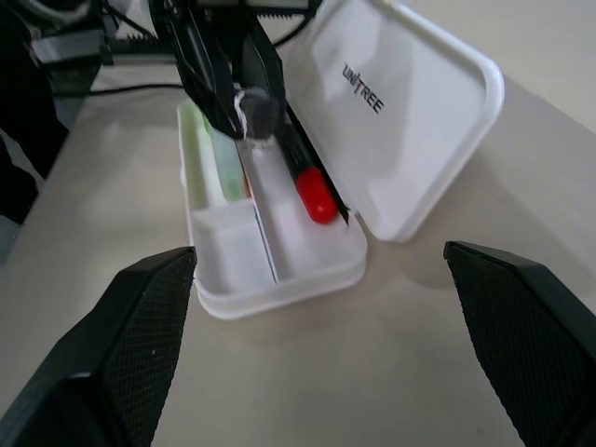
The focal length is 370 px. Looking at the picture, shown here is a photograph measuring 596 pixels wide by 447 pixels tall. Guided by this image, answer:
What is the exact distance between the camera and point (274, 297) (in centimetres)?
18.6

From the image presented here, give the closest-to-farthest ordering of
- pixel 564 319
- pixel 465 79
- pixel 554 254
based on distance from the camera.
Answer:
1. pixel 564 319
2. pixel 465 79
3. pixel 554 254

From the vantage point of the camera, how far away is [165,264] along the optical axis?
8.1cm

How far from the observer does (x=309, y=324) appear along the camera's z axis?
176 millimetres

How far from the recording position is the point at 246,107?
137 millimetres

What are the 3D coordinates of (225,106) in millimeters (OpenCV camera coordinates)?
(-25, -44, 138)

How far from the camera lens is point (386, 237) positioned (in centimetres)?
17.1

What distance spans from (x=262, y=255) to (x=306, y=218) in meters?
0.038

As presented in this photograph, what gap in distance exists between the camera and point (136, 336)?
65mm

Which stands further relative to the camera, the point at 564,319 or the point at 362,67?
the point at 362,67

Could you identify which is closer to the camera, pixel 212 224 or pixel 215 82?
pixel 215 82

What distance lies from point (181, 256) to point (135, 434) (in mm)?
40

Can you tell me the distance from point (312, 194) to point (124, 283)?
161mm

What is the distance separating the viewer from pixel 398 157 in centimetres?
16.7

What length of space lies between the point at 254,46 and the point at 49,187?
211mm

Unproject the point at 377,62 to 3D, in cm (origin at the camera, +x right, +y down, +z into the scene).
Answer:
(4.3, -8.3, 18.7)

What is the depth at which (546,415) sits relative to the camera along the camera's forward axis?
65 mm

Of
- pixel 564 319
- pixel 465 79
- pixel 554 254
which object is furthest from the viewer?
pixel 554 254

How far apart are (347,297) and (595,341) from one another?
127mm

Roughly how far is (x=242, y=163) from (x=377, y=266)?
122 millimetres

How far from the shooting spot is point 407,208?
15.8cm

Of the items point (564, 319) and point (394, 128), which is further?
point (394, 128)

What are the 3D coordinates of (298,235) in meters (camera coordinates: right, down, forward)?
(0.003, 0.006, 0.218)
